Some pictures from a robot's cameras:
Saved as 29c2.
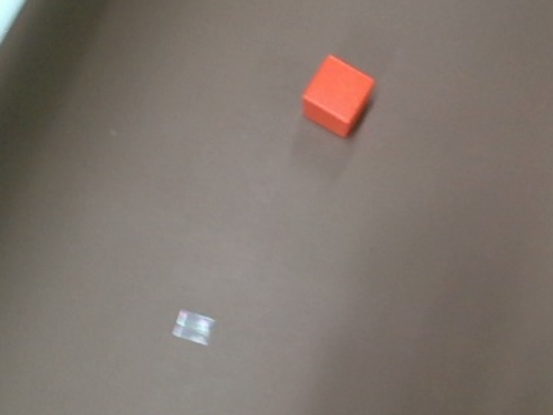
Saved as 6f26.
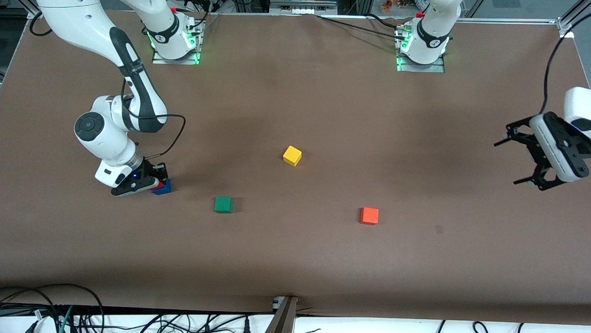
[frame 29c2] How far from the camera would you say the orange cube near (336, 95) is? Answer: roughly 53.3 cm
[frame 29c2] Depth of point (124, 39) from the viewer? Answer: roughly 59.9 cm
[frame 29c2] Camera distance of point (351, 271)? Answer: roughly 55.7 cm
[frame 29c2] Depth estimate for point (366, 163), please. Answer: roughly 57.3 cm
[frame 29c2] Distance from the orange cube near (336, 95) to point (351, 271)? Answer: roughly 16.4 cm
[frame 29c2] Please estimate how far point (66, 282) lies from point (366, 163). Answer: roughly 29.7 cm
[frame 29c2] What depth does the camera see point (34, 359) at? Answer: roughly 55.3 cm
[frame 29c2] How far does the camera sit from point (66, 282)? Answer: roughly 56.3 cm
